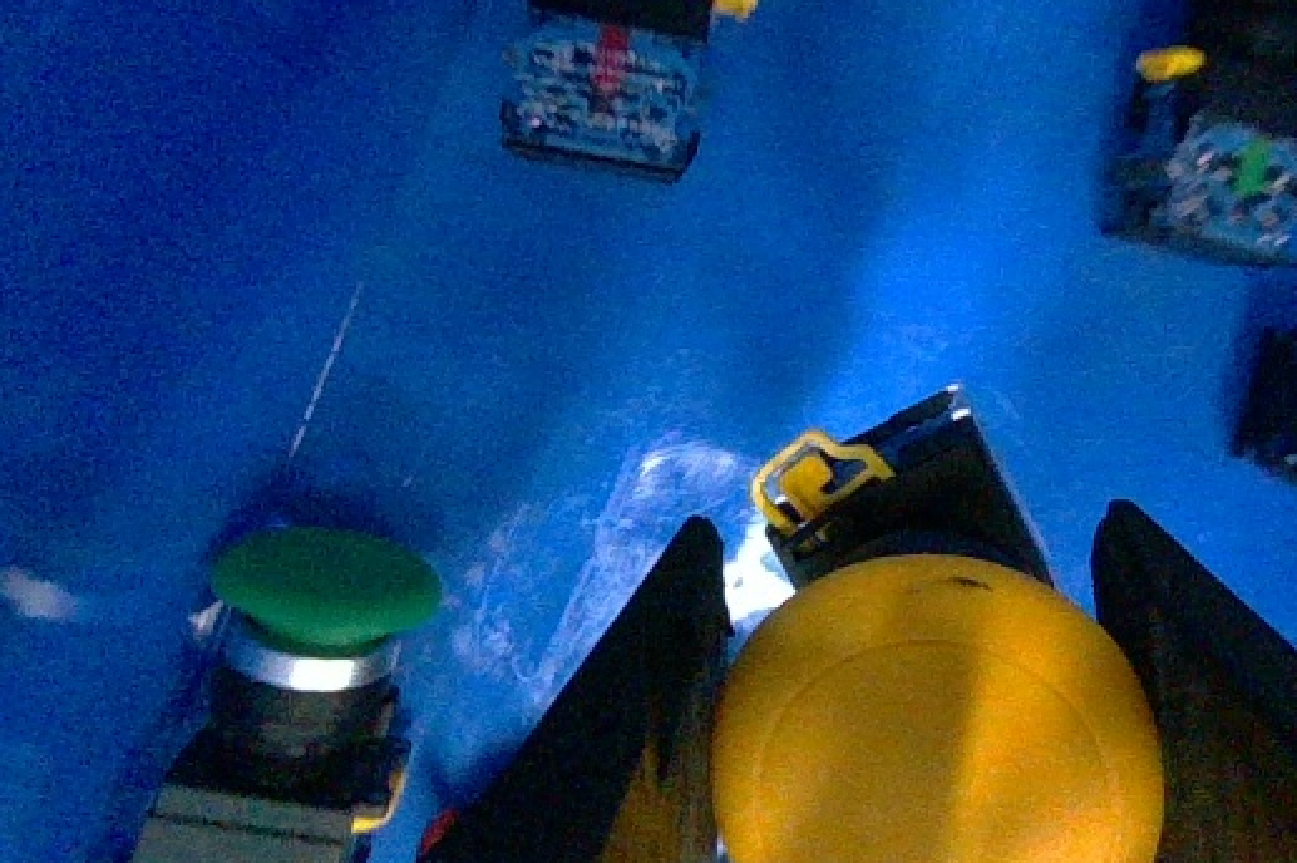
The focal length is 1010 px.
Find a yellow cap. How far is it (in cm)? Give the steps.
Pixel: (934, 738)
Edges: (716, 731), (1155, 731)
Size in pixels = 1155 - 716 = 439 px
Actual size ≈ 3.5 cm
Depth = focal length * actual size / size in pixels = 1010 * 3.5 / 439 = 8.1 cm
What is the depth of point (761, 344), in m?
0.207
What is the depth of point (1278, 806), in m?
0.069
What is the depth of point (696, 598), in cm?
8.8
